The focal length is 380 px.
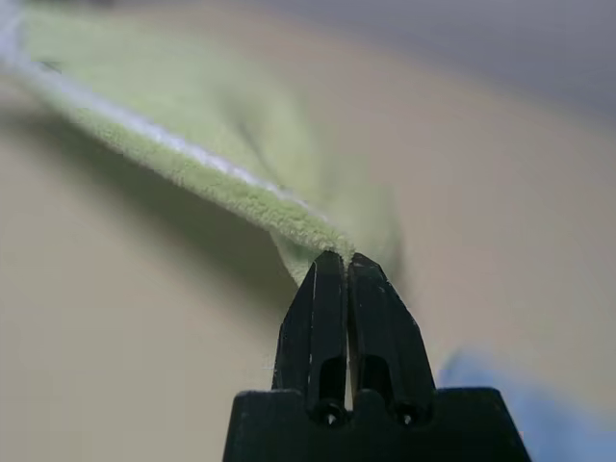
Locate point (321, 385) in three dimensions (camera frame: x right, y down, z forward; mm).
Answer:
(4, 30, 75)

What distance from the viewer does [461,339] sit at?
10.76 inches

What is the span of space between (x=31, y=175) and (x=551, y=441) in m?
0.40

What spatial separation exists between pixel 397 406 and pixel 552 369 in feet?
0.87

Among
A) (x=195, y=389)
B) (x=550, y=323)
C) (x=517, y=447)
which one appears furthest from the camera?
(x=550, y=323)

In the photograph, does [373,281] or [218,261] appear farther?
[218,261]

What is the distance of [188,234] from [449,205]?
0.882 feet

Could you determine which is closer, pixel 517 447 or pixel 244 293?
pixel 517 447

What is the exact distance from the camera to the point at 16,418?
7.22 inches

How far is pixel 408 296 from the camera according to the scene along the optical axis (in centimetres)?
29.4

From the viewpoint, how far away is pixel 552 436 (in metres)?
0.19

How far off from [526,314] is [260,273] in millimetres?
216

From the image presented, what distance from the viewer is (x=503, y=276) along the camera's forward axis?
33.3 cm

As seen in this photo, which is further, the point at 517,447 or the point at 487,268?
the point at 487,268

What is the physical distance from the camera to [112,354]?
215 millimetres

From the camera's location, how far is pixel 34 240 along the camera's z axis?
0.862ft

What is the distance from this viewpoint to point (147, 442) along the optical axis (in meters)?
0.19

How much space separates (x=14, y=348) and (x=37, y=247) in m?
0.08

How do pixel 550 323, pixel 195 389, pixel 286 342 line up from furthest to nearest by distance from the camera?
pixel 550 323 → pixel 195 389 → pixel 286 342

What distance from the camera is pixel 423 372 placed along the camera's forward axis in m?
0.07

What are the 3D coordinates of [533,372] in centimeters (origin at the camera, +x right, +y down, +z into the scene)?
(16.0, 9.9, 26.2)

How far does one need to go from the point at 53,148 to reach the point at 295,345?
358 mm

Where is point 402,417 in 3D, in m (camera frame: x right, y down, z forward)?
(0.018, 0.034, 0.069)
